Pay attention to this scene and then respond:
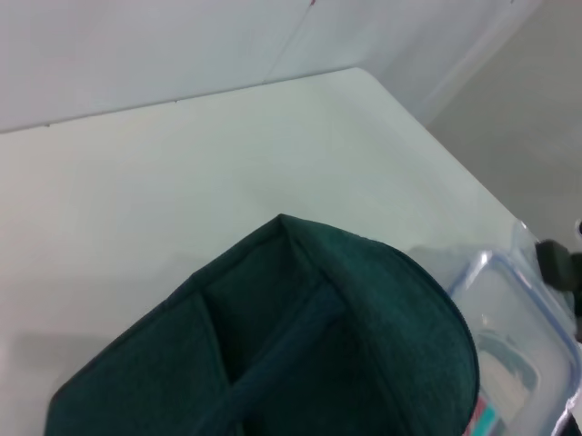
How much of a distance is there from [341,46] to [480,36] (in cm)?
54.7

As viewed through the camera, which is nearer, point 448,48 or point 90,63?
point 90,63

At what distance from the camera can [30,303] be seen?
32.6 cm

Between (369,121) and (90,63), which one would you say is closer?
(90,63)

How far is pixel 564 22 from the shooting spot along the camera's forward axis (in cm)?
119.9

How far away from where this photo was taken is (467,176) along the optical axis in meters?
0.744

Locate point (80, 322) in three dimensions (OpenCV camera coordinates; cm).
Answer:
(-12.3, 6.1, 33.4)

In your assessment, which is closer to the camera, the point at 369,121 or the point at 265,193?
the point at 265,193

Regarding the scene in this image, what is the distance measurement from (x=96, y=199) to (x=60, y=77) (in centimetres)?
8.6

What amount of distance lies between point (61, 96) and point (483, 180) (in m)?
1.234

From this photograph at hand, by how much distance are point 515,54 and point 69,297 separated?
48.18 inches

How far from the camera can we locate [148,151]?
456 millimetres

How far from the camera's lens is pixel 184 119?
19.86 inches

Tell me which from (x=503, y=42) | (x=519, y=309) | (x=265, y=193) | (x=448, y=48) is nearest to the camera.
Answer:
(x=265, y=193)

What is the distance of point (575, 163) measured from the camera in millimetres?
1302

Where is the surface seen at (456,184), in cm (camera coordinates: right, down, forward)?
(21.9, -4.6, 71.5)

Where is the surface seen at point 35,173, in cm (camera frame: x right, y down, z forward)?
(-17.1, -3.2, 38.3)

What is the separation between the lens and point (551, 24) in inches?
47.81

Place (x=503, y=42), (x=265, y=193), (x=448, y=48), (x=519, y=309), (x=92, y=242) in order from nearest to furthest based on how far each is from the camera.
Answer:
(x=92, y=242)
(x=265, y=193)
(x=519, y=309)
(x=448, y=48)
(x=503, y=42)

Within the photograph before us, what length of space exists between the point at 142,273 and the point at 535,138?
1196 mm

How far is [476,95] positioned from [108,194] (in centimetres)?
116.4

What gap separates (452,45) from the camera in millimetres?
1020

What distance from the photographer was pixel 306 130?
1.990ft
